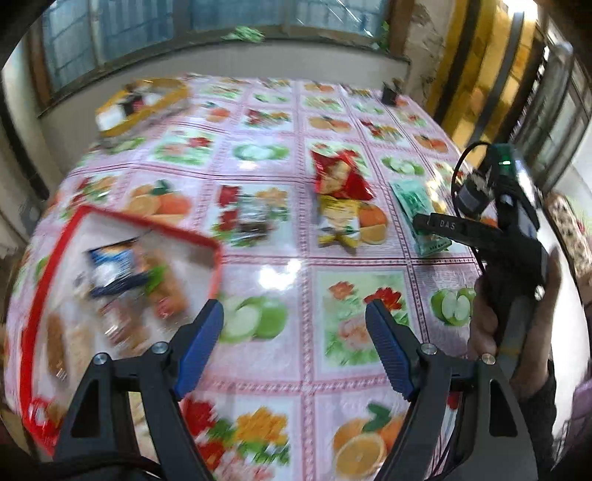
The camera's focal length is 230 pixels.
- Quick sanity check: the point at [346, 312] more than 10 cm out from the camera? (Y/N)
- Y
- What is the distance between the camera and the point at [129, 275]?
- The point at [129, 275] sits about 15.2 cm away.
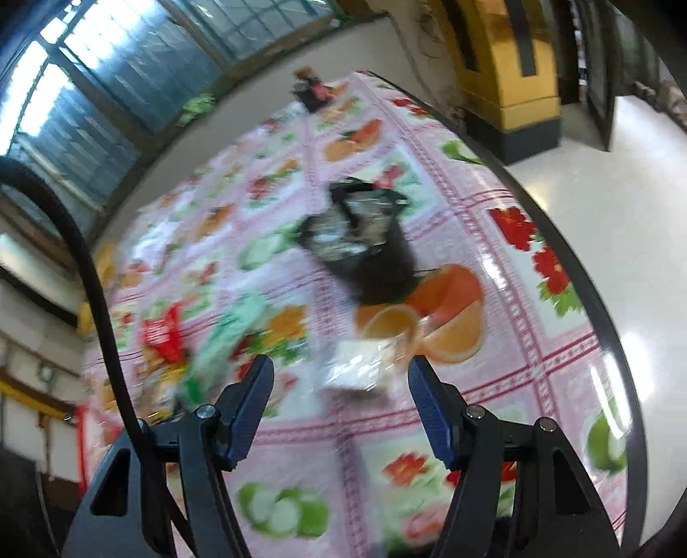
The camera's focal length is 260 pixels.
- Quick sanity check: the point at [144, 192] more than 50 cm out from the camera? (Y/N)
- Y
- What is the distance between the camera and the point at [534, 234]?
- The point at [534, 234] sits about 13.4 cm away.
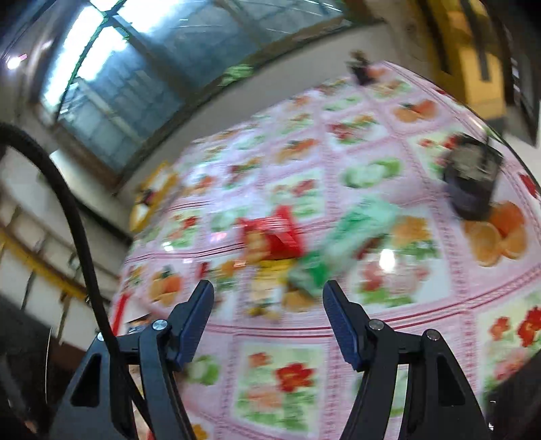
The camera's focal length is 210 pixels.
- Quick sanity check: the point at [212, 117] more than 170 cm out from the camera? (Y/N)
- N
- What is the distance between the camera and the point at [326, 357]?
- The point at [326, 357] sits about 15.6 cm away.
